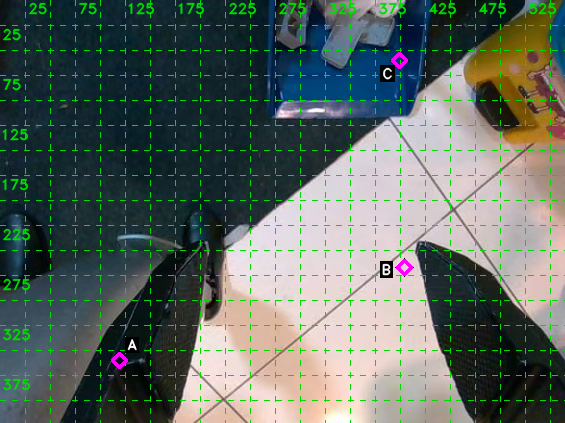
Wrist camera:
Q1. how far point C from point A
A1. 69.2 cm.

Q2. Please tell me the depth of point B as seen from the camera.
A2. 69.5 cm.

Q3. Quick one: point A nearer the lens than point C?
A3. Yes.

